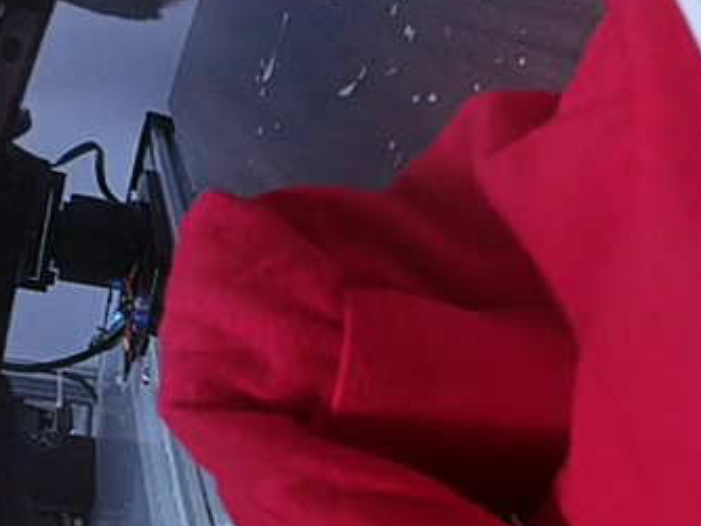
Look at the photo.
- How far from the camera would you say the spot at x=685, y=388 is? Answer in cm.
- roughly 5.0 centimeters
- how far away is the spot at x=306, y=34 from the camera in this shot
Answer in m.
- roughly 0.261 meters
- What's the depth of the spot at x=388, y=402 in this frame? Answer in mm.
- roughly 74 millimeters
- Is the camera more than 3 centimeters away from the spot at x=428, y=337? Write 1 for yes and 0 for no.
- 1
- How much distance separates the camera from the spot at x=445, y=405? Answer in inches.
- roughly 2.9 inches
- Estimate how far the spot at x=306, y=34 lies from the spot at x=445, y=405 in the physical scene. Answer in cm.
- roughly 21.4 centimeters
